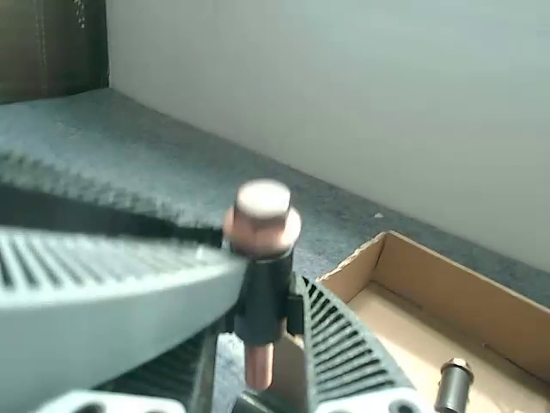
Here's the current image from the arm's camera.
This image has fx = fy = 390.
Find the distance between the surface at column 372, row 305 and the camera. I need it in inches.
12.5 in
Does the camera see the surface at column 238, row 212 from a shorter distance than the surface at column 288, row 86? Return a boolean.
true
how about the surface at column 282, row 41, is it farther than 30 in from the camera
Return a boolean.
false
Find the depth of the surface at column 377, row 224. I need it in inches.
17.5 in
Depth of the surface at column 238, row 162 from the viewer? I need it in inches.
21.1 in
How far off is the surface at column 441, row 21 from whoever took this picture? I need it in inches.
15.3 in
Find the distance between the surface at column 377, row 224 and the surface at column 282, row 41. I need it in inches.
10.2 in
